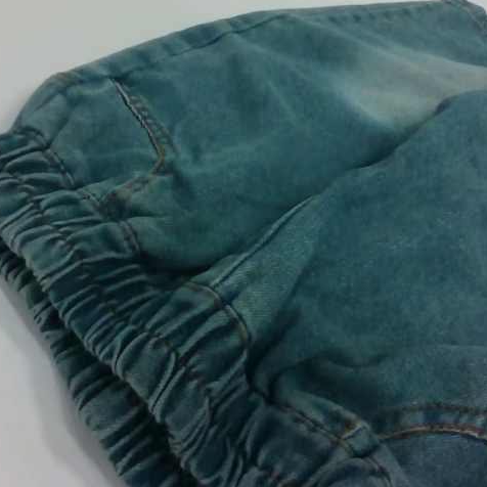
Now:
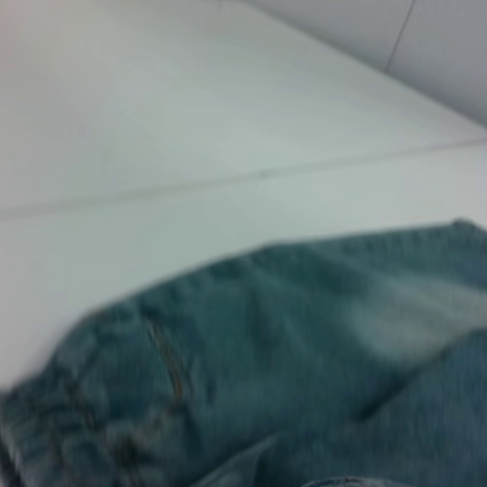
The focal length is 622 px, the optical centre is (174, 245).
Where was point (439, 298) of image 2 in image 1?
[429, 67]
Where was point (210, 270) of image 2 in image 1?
[184, 35]
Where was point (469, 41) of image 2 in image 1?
out of view
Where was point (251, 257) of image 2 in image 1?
[228, 22]
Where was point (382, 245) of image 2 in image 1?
[369, 16]
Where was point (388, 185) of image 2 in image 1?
out of view
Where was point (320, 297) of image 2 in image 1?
[307, 64]
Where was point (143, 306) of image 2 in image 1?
[113, 70]
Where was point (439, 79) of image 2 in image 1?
out of view
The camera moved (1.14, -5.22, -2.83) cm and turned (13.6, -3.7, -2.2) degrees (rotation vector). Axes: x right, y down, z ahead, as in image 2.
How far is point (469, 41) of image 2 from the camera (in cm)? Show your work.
Match in image 1: out of view, so can't triangulate
Depth by eye: about 95.7 cm
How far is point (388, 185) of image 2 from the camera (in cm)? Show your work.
Match in image 1: out of view, so can't triangulate
Depth by eye: about 65.4 cm
